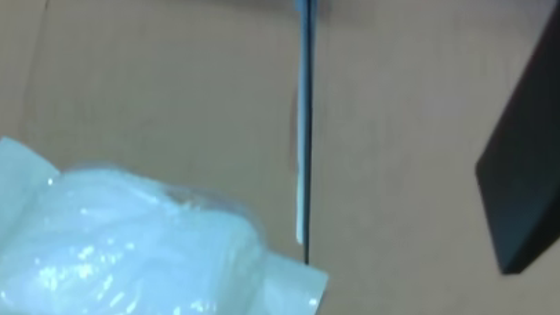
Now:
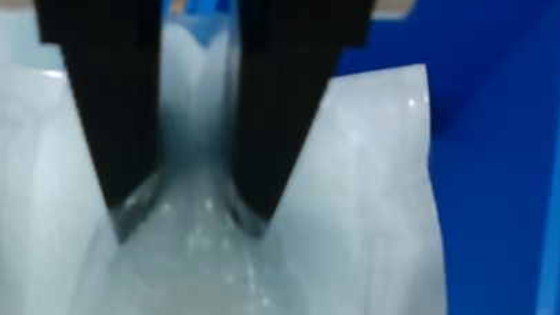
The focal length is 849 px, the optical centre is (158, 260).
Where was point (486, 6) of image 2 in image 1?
out of view
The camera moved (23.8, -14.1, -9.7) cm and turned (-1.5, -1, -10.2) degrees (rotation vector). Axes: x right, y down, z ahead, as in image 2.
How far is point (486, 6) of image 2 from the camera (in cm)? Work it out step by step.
Same point in image 1: out of view, so can't triangulate
Estimated depth ≈ 36.1 cm
